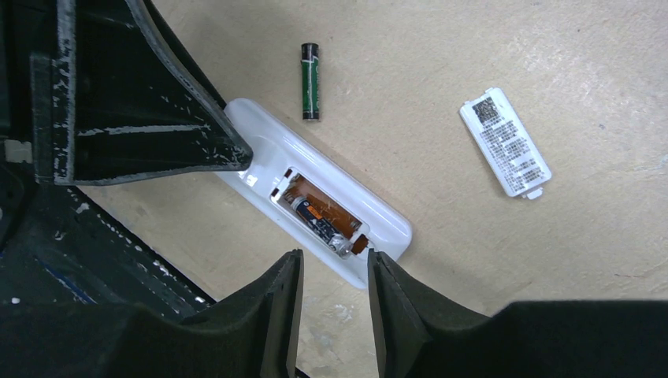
From where this photo was taken, how far away is the surface at (535, 268)? Answer in cm. Format: JSON
Answer:
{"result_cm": 18.9}
For this photo, is the surface at (322, 337) or the surface at (380, 235) closer to the camera? Format: JSON
Answer:
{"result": "surface at (380, 235)"}
does the surface at (591, 158) sit closer to the lens than the surface at (223, 303) does
Format: JSON
Answer:
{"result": false}
Where along the depth axis is the surface at (505, 228), counting from the camera? Answer in cm. Format: JSON
Answer:
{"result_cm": 19.0}
If I'm looking through this camera, how far away is the surface at (245, 185)? Answer in cm. Format: JSON
Answer:
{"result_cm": 19.6}
